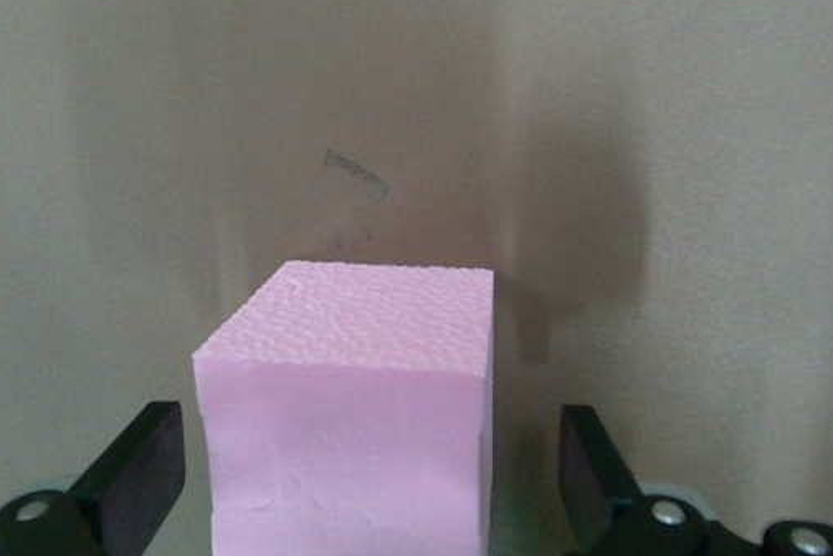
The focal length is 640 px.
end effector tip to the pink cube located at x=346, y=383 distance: 0.05 m.
